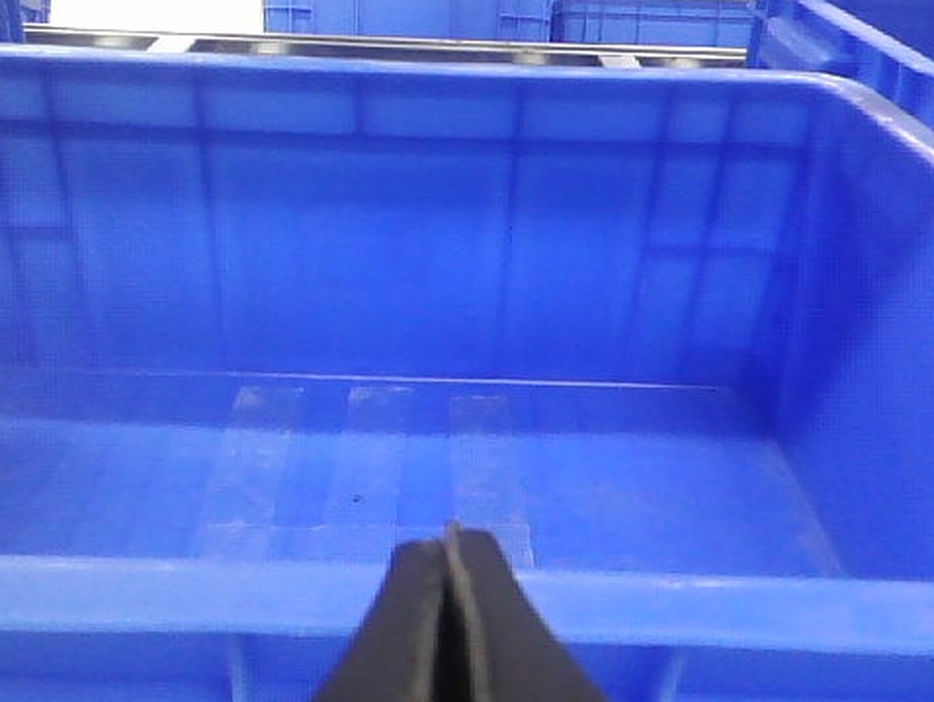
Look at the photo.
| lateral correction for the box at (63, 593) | left |
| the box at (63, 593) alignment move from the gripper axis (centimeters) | left: 7 / down: 3 |
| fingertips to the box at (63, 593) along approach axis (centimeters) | 4 |
